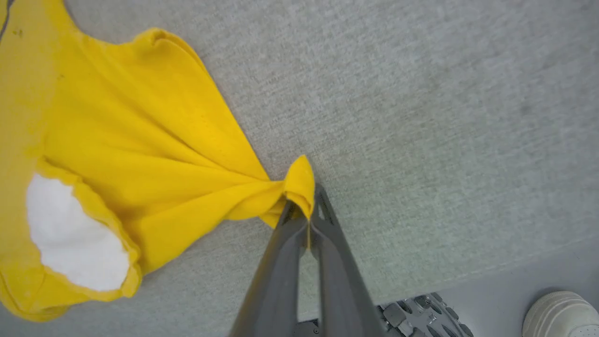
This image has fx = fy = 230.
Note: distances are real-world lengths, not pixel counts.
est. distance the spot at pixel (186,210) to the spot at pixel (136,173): 3.6 centimeters
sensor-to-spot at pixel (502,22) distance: 9.8 centimeters
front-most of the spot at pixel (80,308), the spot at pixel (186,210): The spot at pixel (186,210)
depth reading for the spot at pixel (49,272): 16.1 centimeters
